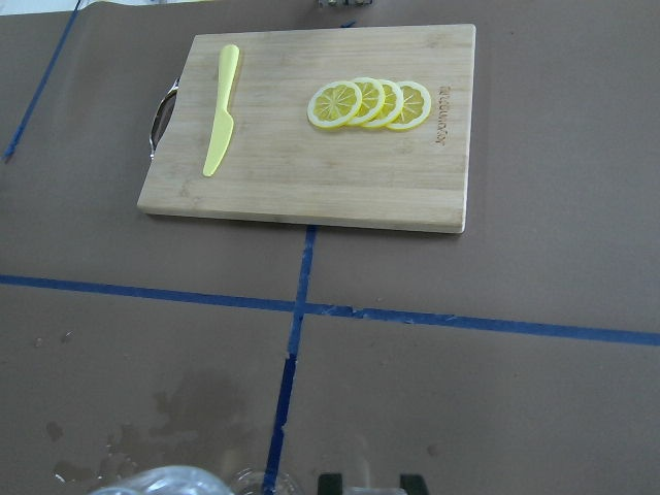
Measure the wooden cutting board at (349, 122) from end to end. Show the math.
True span ≈ 32.3 cm
Edge pixels: (173, 113), (469, 129)
Apparent span = √((469 - 173)² + (129 - 113)²) = 296 px
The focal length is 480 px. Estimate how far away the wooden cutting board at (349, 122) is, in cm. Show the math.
Depth = focal length × true span / apparent span = 480 × 32.3 / 296 = 52.4 cm
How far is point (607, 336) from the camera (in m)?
0.38
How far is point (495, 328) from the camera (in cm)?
39.6
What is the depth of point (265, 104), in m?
0.52
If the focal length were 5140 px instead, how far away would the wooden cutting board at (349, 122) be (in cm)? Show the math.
Depth = focal length × true span / apparent span = 5140 × 32.3 / 296 = 560.9 cm
